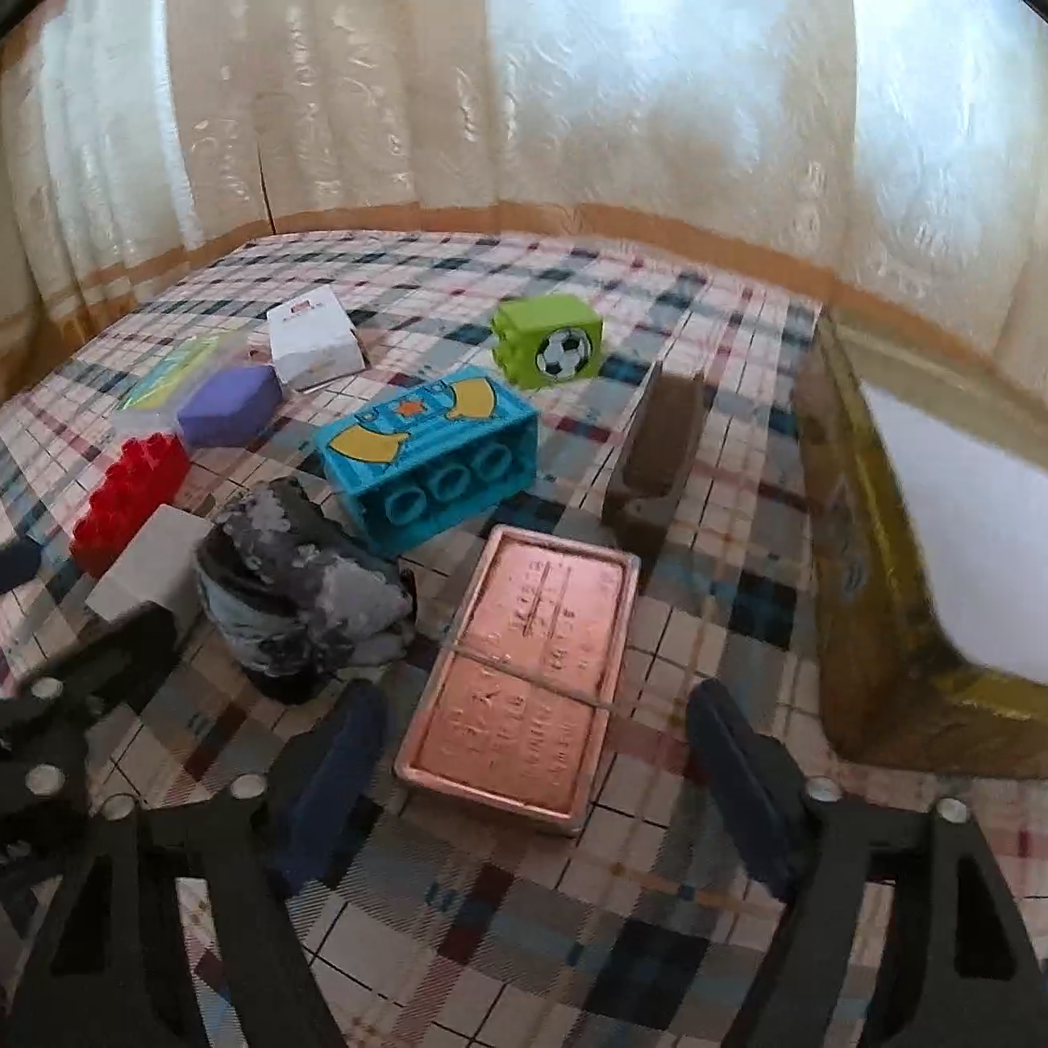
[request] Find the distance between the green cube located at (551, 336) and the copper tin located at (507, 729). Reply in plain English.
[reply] The green cube located at (551, 336) and the copper tin located at (507, 729) are 16 centimeters apart.
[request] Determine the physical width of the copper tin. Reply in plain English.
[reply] The copper tin measures 4 centimeters across.
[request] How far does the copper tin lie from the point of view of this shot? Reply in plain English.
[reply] The copper tin sits 10 centimeters from the camera.
